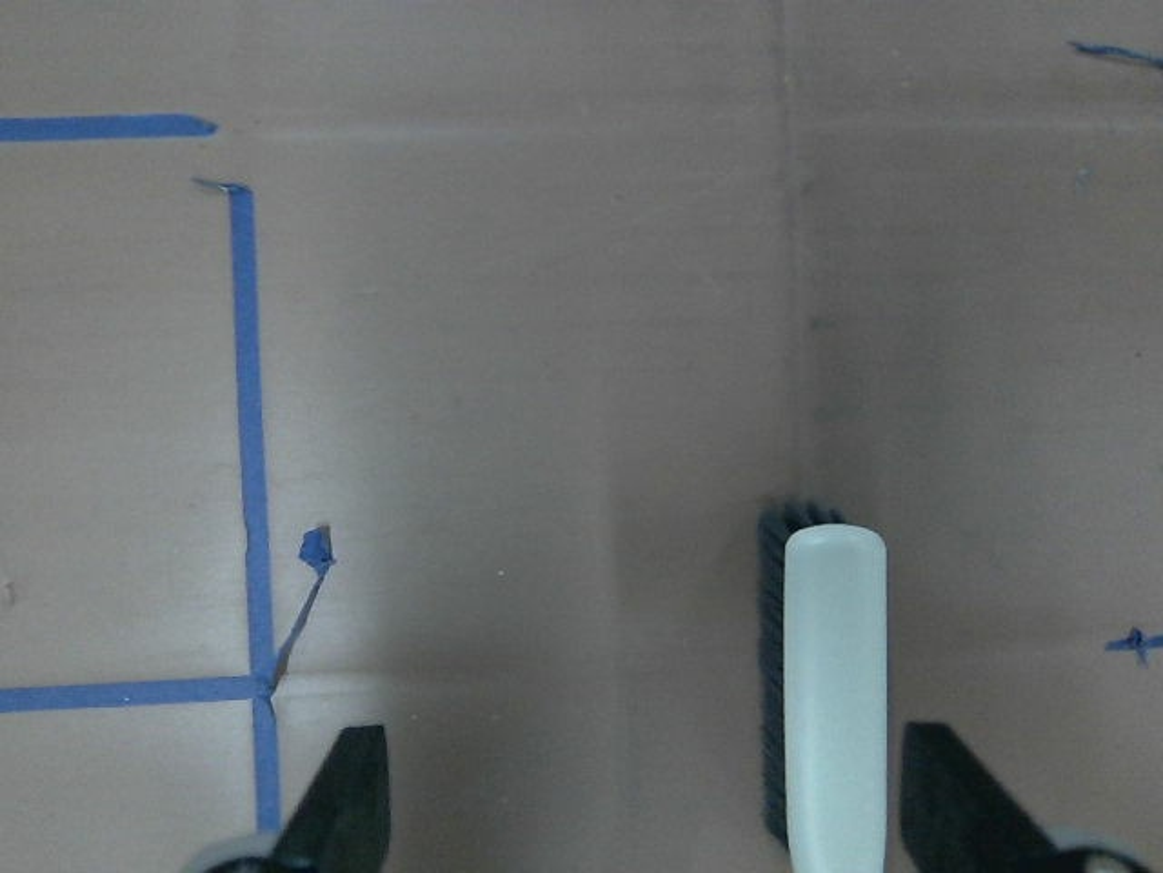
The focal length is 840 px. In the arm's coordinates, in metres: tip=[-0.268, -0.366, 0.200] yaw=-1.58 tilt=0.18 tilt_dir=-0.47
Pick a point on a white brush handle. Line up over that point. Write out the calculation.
White brush handle: at (833, 562)
Going straight down, the gripper lands at: (582, 593)
Error right in the image ≈ 0.092 m
Error up in the image ≈ 0.016 m
Image right, in the arm's axes = (cos(yaw), sin(yaw)) = (cos(-1.58), sin(-1.58)) = (-0.009, -1.000)
Image up, in the arm's axes = (-sin(yaw), cos(yaw)) = (1.000, -0.009)
Move = error right * image right + error up * image up = 0.092 * (-0.009, -1.000) + 0.016 * (1.000, -0.009) = (0.015, -0.092) m
New position = tip + move = (-0.268, -0.366) + (0.015, -0.092) = (-0.253, -0.458) m
Length of the move = sqrt(0.015^2 + (-0.092)^2) = 0.093 m
Lined up to begin with (within 0.02 m)? 0.093 >= 0.02, so no
